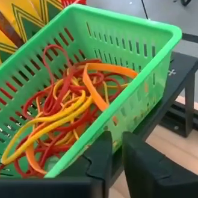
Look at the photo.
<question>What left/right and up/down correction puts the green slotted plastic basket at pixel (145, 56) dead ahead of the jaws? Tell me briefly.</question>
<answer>0.8 in right and 1.5 in up, roughly.</answer>
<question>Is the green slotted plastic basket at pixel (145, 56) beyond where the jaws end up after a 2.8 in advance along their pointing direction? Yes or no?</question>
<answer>no</answer>
